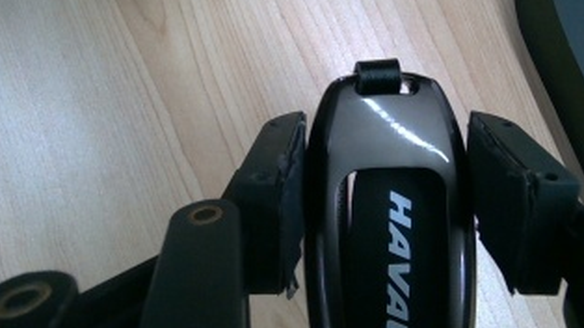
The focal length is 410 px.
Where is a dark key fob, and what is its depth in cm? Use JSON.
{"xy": [389, 263], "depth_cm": 8.6}
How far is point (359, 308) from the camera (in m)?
0.087
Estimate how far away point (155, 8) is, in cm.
18.6
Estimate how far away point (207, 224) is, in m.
0.062
